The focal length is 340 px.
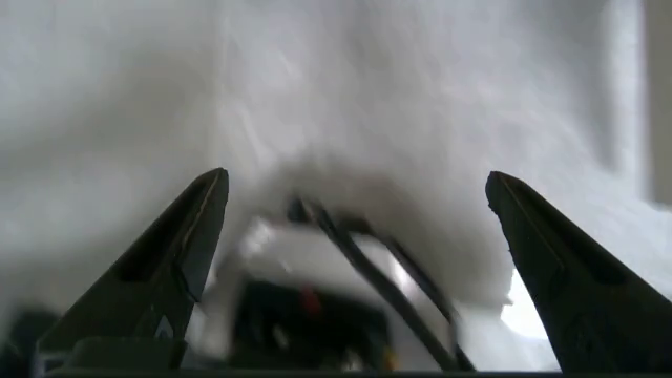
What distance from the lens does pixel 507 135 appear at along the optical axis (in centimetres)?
62.1

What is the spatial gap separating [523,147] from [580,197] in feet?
0.413

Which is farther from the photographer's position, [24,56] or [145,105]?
[145,105]

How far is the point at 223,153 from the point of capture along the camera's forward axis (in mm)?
867

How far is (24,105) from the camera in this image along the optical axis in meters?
0.526

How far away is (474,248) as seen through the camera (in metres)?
0.696

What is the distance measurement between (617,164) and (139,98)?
0.887m

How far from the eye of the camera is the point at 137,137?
71.1cm

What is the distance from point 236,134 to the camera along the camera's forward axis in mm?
848

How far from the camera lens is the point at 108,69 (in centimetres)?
62.9

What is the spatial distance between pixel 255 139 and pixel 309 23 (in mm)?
289

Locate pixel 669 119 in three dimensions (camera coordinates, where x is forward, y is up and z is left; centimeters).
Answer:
(54.0, 11.0, -53.0)

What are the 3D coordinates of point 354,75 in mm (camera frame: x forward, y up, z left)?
(730, 242, -42)

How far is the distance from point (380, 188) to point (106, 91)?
556 mm

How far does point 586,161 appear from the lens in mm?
579

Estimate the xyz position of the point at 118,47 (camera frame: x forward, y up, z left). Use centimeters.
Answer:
(63.6, 26.3, 40.3)

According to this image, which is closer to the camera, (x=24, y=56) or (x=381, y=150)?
(x=24, y=56)

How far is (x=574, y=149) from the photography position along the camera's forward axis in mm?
584

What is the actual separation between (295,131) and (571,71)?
540mm

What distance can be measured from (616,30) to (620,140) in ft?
0.595
